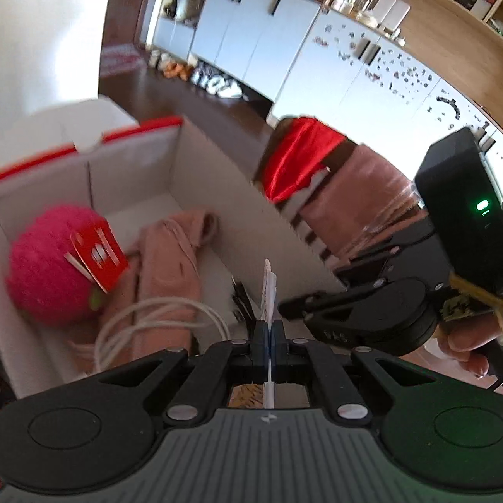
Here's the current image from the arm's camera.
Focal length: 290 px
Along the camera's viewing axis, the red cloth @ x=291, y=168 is 0.56 m out.
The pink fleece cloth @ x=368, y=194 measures 0.14 m across.
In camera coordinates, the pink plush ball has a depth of 0.15 m.
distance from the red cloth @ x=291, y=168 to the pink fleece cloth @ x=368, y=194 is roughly 0.16 m
